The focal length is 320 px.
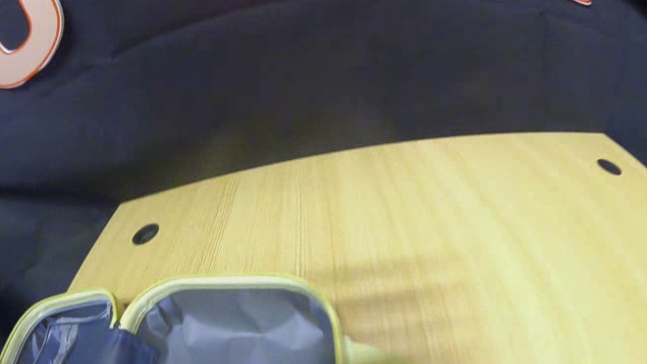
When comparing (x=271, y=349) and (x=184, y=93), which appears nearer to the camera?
(x=271, y=349)

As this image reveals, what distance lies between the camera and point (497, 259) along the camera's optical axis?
315 mm

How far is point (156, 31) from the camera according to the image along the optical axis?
33.7 cm

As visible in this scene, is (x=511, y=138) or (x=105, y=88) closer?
(x=105, y=88)

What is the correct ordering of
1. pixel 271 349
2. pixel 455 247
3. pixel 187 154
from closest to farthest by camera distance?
pixel 271 349
pixel 455 247
pixel 187 154

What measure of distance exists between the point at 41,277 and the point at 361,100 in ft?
2.83

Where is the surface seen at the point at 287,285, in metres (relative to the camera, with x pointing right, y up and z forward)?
(-0.029, -0.095, 0.244)

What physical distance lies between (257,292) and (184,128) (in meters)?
0.33

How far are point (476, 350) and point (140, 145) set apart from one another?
1.836 ft

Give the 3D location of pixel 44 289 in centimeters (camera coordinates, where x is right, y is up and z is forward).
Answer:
(-72.0, -26.8, 53.1)

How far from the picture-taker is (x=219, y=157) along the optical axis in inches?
20.06

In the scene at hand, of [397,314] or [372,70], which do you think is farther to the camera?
[372,70]

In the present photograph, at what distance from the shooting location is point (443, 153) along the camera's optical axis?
20.43 inches

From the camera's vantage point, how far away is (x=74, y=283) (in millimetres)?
396

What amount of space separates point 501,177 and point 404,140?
173 millimetres

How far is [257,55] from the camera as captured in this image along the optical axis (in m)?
0.39

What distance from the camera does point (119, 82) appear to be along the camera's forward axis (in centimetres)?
37.5

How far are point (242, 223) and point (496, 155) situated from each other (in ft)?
1.45

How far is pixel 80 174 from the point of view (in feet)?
1.53

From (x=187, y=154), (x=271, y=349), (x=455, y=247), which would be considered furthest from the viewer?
(x=187, y=154)

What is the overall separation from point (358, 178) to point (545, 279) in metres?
0.31

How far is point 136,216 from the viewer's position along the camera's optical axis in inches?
20.50

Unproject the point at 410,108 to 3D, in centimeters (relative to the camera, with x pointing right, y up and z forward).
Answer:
(13.8, 13.6, 47.5)
